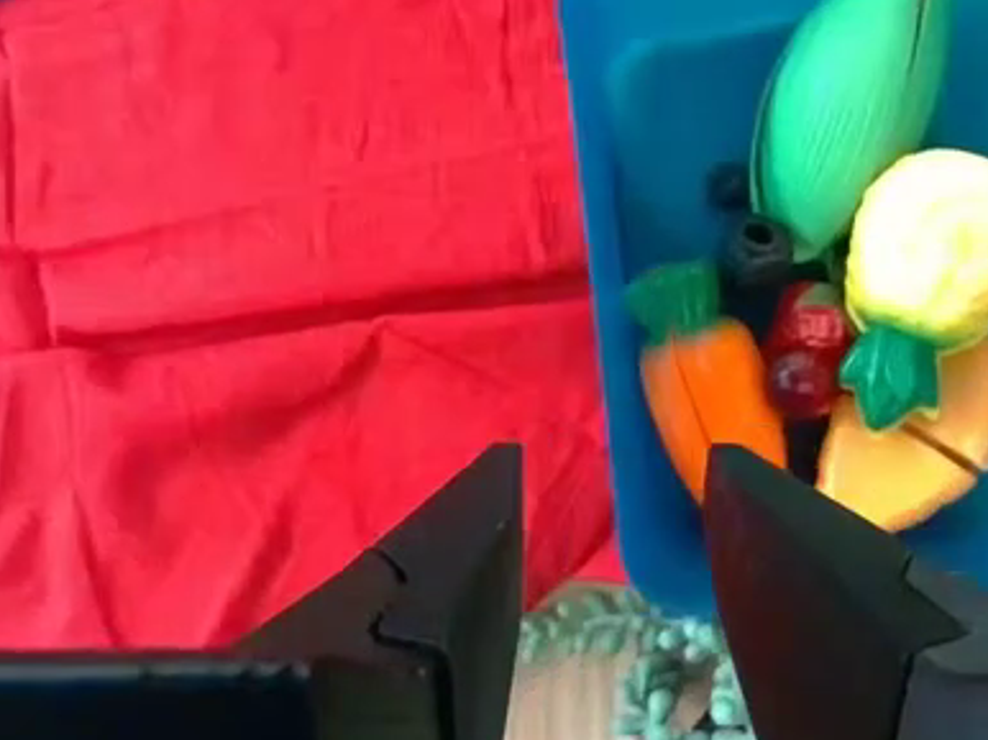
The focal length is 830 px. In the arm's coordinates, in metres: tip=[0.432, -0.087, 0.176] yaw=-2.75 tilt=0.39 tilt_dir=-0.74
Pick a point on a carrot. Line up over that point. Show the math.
Carrot: pixel (715, 395)
Going straight down, the gripper lands at: (670, 405)
Gap right in the image ~ 0.013 m
Gap up in the image ~ 0.003 m
Image right, in the arm's axes = (cos(yaw), sin(yaw)) = (cos(-2.75), sin(-2.75)) = (-0.924, -0.382)
Image up, in the arm's axes = (-sin(yaw), cos(yaw)) = (0.382, -0.924)
Move = gap right * image right + gap up * image up = 0.013 * (-0.924, -0.382) + 0.003 * (0.382, -0.924) = (-0.011, -0.008) m
New position = tip + move = (0.432, -0.087) + (-0.011, -0.008) = (0.421, -0.095) m
Length of the move = sqrt((-0.011)**2 + (-0.008)**2) = 0.014 m
Already lined up (within 0.02 m)? 0.014 < 0.02, so yes
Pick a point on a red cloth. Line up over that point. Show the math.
Red cloth: pixel (218, 288)
Going straight down, the gripper lands at: (670, 405)
Gap right in the image ~ -0.166 m
Gap up in the image ~ 0.039 m
Image right, in the arm's axes = (cos(yaw), sin(yaw)) = (cos(-2.75), sin(-2.75)) = (-0.924, -0.382)
Image up, in the arm's axes = (-sin(yaw), cos(yaw)) = (0.382, -0.924)
Move = gap right * image right + gap up * image up = -0.166 * (-0.924, -0.382) + 0.039 * (0.382, -0.924) = (0.168, 0.027) m
New position = tip + move = (0.432, -0.087) + (0.168, 0.027) = (0.600, -0.060) m
Length of the move = sqrt(0.168**2 + 0.027**2) = 0.170 m
Already lined up (within 0.02 m)? 0.170 >= 0.02, so no
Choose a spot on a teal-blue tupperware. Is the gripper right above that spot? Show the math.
Teal-blue tupperware: pixel (613, 55)
Going straight down, the gripper lands at: (670, 405)
Gap right in the image ~ -0.020 m
Gap up in the image ~ 0.116 m
Image right, in the arm's axes = (cos(yaw), sin(yaw)) = (cos(-2.75), sin(-2.75)) = (-0.924, -0.382)
Image up, in the arm's axes = (-sin(yaw), cos(yaw)) = (0.382, -0.924)
Move = gap right * image right + gap up * image up = -0.020 * (-0.924, -0.382) + 0.116 * (0.382, -0.924) = (0.063, -0.100) m
New position = tip + move = (0.432, -0.087) + (0.063, -0.100) = (0.495, -0.187) m
Length of the move = sqrt(0.063**2 + (-0.100)**2) = 0.118 m
Lined up (within 0.02 m)? 0.118 >= 0.02, so no
